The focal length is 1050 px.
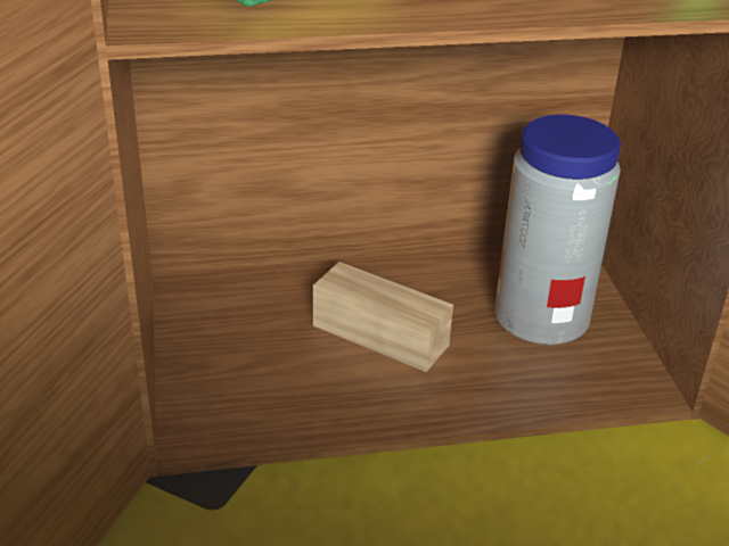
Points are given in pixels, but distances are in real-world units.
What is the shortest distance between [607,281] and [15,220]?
481 mm

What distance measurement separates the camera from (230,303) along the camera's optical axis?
29.71 inches

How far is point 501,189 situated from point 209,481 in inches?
12.50

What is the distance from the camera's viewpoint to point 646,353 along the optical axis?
0.723 metres

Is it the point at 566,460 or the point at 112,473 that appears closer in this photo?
the point at 112,473

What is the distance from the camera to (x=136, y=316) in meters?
0.555

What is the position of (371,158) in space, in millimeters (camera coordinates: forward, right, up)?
(756, 5, 82)

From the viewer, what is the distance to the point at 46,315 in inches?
18.80

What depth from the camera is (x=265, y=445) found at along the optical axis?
641mm

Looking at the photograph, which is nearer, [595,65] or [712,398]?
[712,398]

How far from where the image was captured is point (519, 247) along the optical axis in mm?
688

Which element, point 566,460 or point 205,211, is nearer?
point 566,460

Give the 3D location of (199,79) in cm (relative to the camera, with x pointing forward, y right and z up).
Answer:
(69.7, -10.9, 12.8)

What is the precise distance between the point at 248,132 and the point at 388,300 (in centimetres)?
15.2

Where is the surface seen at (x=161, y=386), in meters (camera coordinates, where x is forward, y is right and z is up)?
(0.681, -0.131, -0.073)

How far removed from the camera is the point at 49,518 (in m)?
0.523

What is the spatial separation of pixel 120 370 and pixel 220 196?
225 millimetres

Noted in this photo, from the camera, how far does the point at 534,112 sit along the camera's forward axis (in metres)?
0.757

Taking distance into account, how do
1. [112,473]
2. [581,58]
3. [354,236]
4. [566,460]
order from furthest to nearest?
[354,236]
[581,58]
[566,460]
[112,473]

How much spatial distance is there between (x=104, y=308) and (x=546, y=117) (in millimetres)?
315

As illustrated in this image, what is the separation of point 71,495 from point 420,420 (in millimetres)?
224

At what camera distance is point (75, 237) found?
1.591ft

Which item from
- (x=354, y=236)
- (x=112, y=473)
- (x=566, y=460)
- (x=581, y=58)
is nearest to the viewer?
(x=112, y=473)
